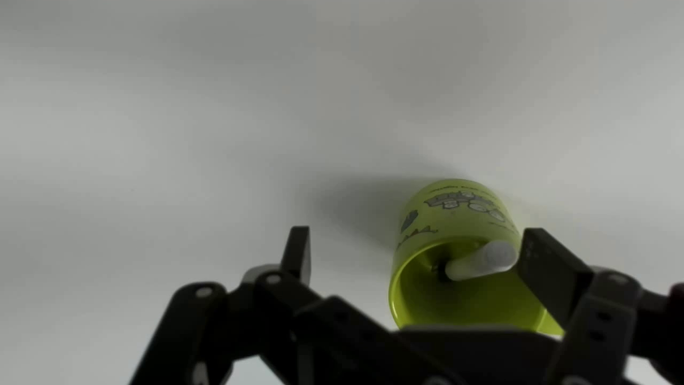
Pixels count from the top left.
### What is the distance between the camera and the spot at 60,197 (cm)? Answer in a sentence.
The spot at 60,197 lies at roughly 37.4cm from the camera.

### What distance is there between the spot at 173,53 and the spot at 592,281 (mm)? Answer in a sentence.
A string stretched from the spot at 173,53 to the spot at 592,281 would measure 304mm.

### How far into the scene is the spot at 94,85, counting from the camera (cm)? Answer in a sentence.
In camera coordinates, the spot at 94,85 has a depth of 32.1cm.

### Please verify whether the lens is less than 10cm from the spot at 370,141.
nope

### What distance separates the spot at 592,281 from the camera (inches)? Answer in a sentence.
The spot at 592,281 sits 4.6in from the camera.

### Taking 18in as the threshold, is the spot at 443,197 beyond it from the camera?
nope

